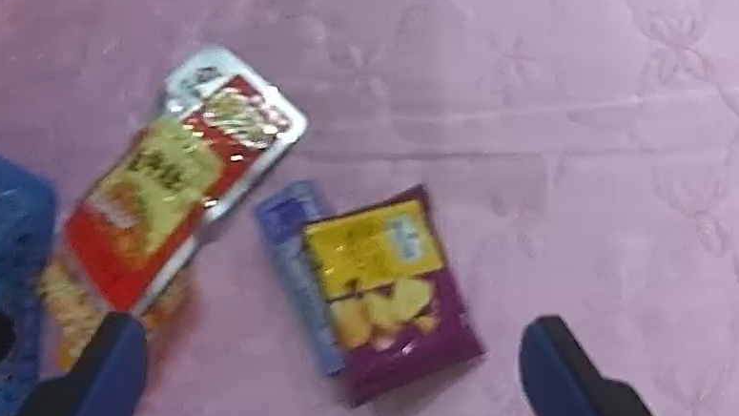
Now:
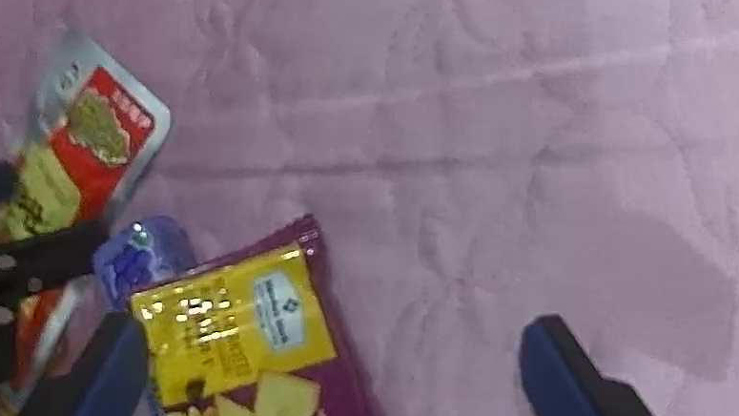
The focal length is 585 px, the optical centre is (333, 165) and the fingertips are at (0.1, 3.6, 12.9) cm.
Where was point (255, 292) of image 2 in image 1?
[390, 226]
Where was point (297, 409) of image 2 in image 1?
[420, 299]
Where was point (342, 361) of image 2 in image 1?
[447, 270]
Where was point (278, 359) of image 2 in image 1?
[407, 268]
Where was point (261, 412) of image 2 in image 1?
[397, 301]
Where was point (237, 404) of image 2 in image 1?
[381, 295]
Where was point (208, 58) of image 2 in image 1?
[341, 83]
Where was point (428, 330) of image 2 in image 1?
[499, 252]
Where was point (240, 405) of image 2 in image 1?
[383, 296]
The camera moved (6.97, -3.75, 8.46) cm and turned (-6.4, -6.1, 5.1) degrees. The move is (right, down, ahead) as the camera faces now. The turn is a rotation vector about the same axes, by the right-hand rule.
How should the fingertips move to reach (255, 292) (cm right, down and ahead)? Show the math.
Same point in image 1: (390, 226)
Lens distortion: small
Without the rotation = (390, 226) rotated by (6.4, 6.1, -5.1) degrees = (456, 153)
Parallax in x = 456 - 255 = 201 px
Pixels from centre = 456 - 333 = 123 px
Depth = (focal length · move right - pixels from centre · move ahead) / parallax = (585 · 6.97 - 123 · 8.46) / 201 = (4077.45 - 1040.58) / 201 = 3036.87 / 201 = 15.1 cm
Right of the camera = (x - centre x) · depth / focal length = (255 - 333) · 15.1 / 585 = -2.0 cm
Down from the camera = (y - centre y) · depth / focal length = (292 - 165) · 15.1 / 585 = 3.3 cm
Offset = (right, down, depth) - fingertips = (-2.0, 3.3, 15.1) - (0.1, 3.6, 12.9) = (-2.1, -0.3, 2.2) cm
Would closing now pinch that exact spot? no
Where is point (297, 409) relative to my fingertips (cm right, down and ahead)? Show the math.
Same point in image 1: (420, 299)
Lens distortion: large, but it mostly cancels out here
Without the rotation = (420, 299) rotated by (6.4, 6.1, -5.1) degrees = (492, 223)
Parallax in x = 492 - 297 = 195 px
Pixels from centre = 492 - 333 = 159 px
Depth = (focal length · move right - pixels from centre · move ahead) / parallax = (585 · 6.97 - 159 · 8.46) / 195 = (4077.45 - 1345.14) / 195 = 2732.31 / 195 = 14.0 cm
Right of the camera ≈ -0.9 cm
Down from the camera ≈ 6.2 cm
Offset = (right, down, depth) - fingertips = (-0.9, 6.2, 14.0) - (0.1, 3.6, 12.9) = (-1.0, 2.6, 1.1) cm
Would closing now pinch that exact spot? no
